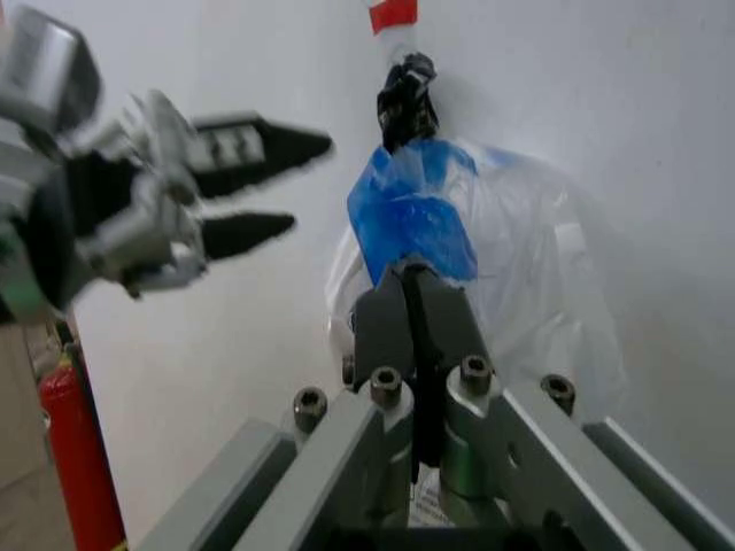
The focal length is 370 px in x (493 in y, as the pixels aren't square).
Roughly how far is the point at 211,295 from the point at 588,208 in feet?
1.81

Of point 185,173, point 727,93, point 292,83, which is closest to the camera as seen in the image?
point 185,173

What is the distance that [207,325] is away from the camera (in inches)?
25.12

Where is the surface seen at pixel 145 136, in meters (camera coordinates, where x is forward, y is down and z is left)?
(0.132, -0.038, 0.078)

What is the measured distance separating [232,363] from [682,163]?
625 millimetres

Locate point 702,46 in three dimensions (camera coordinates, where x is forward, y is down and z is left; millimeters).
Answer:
(345, -162, -317)

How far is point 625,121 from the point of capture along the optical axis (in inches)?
14.75

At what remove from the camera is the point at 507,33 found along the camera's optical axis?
16.01 inches

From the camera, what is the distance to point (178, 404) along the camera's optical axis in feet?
2.27

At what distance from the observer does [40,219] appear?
6.02 inches

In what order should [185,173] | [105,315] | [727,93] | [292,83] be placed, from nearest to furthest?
[185,173], [727,93], [292,83], [105,315]

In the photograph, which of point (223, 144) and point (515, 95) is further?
point (515, 95)

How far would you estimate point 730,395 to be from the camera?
36.8 cm

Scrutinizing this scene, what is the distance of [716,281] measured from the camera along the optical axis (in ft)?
1.19

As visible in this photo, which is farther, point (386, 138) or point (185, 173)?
point (386, 138)

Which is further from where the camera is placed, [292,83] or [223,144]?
[292,83]

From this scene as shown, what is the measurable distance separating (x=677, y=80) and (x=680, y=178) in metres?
0.07

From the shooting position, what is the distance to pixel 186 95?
0.59 meters

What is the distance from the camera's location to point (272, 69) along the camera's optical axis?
52.6 cm

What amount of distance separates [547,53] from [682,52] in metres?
0.12

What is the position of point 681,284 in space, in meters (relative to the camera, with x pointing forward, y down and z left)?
(0.373, 0.005, -0.323)

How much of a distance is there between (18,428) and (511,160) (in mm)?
2314

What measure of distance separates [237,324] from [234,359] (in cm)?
4.8
